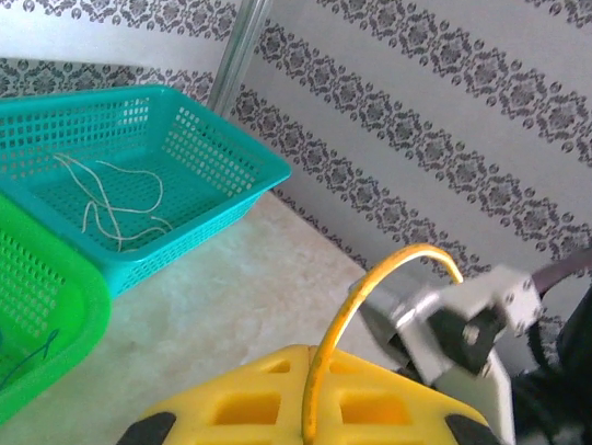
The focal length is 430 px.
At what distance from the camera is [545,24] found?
0.546 metres

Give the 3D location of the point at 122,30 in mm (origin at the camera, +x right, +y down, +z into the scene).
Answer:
(-259, -286, 633)

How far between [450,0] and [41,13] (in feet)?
1.808

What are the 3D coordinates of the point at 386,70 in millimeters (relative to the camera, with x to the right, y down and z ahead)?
(146, -244, 682)

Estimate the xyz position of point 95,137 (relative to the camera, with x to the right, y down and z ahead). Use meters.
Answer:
(-0.276, -0.117, 0.594)

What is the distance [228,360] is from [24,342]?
18.7 centimetres

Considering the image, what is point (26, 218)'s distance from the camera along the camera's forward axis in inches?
14.19

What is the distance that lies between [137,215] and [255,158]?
19.0 centimetres

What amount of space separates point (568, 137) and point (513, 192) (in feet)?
0.333

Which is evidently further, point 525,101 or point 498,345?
point 498,345

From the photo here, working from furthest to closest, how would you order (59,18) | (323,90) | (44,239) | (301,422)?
1. (323,90)
2. (59,18)
3. (44,239)
4. (301,422)

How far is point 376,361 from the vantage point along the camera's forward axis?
0.551 metres

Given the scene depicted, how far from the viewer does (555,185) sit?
587 millimetres

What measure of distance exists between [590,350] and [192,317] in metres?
0.387

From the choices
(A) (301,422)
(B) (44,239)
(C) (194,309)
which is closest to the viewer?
(A) (301,422)

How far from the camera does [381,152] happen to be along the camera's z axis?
0.722m

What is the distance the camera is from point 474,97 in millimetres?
618

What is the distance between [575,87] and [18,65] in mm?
728

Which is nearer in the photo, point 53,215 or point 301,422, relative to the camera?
point 301,422

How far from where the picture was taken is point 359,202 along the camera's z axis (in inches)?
30.21

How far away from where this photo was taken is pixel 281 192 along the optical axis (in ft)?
2.818

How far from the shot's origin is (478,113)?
62.1 cm

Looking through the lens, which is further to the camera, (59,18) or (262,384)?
(59,18)
